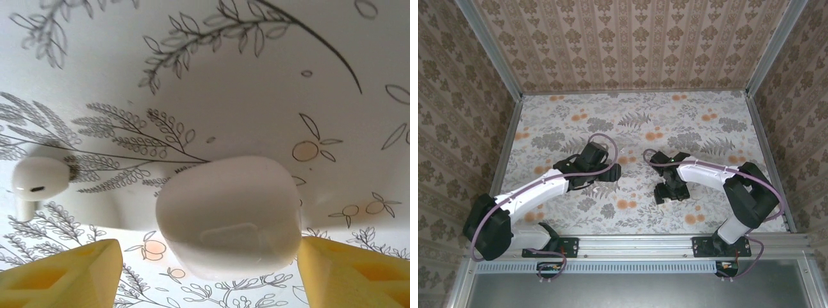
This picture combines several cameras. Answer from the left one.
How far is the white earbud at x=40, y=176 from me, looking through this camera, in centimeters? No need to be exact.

I'd say 8 centimeters.

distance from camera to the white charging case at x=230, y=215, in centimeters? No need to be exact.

About 8 centimeters from the camera.

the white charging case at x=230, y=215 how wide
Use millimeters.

Looks like 46 millimeters.

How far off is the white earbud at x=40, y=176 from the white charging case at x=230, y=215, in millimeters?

Just about 61 millimeters.

